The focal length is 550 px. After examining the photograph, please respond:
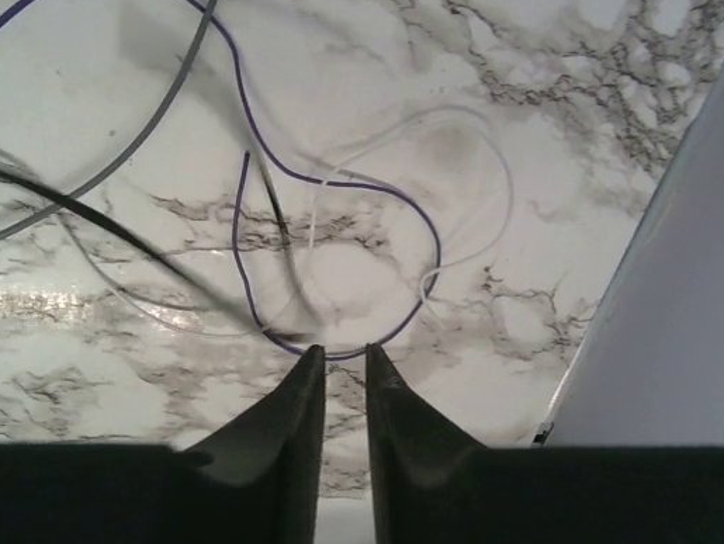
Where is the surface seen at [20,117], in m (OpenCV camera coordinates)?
(-0.111, -0.050, 0.177)

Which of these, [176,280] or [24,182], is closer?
[24,182]

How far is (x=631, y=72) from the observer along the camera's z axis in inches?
10.58

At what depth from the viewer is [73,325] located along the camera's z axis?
211 millimetres

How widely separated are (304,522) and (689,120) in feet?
1.004

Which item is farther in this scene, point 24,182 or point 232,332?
point 232,332

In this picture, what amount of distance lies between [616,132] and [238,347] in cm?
21.4

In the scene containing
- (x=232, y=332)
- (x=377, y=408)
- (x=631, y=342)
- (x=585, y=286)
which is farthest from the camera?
(x=631, y=342)

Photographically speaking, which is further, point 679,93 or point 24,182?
point 679,93

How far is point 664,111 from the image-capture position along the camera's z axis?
0.946ft

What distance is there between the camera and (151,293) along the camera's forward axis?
8.59 inches

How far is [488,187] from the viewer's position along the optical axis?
263mm

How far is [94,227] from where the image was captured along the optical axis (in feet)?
0.655

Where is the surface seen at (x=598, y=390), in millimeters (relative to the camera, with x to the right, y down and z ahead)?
(182, 91, 424)

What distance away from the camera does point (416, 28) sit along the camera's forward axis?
0.218m

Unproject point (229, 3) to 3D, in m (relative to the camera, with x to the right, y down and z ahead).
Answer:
(-0.045, -0.091, 0.188)

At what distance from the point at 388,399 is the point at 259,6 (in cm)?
15.3

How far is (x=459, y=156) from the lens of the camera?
9.81 inches

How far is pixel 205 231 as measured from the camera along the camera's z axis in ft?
0.713

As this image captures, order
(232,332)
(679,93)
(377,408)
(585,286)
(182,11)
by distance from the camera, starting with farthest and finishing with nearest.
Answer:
(585,286)
(679,93)
(232,332)
(182,11)
(377,408)

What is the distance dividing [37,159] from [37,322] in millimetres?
62

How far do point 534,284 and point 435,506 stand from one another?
27.4 cm

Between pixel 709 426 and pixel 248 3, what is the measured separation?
1.184ft
